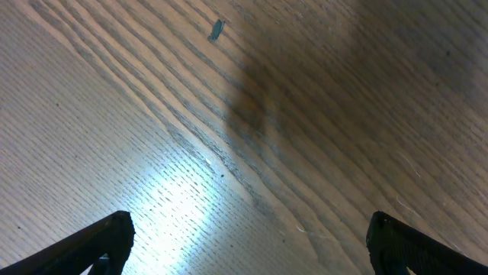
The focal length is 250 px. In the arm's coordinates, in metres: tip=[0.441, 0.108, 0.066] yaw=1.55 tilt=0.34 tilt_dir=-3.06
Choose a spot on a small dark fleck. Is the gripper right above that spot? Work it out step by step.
Small dark fleck: at (217, 29)
Going straight down, the gripper lands at: (248, 172)
Gap right in the image ≈ -0.021 m
Gap up in the image ≈ 0.097 m
Image right, in the arm's axes = (cos(yaw), sin(yaw)) = (cos(1.55), sin(1.55)) = (0.021, 1.000)
Image up, in the arm's axes = (-sin(yaw), cos(yaw)) = (-1.000, 0.021)
Move = gap right × image right + gap up × image up = -0.021 × (0.021, 1.000) + 0.097 × (-1.000, 0.021) = (-0.097, -0.019) m
New position = tip + move = (0.441, 0.108) + (-0.097, -0.019) = (0.344, 0.089) m
Distance to move = √((-0.097)² + (-0.019)²) = 0.099 m
Lined up (within 0.02 m)? 0.099 ≥ 0.02, so no
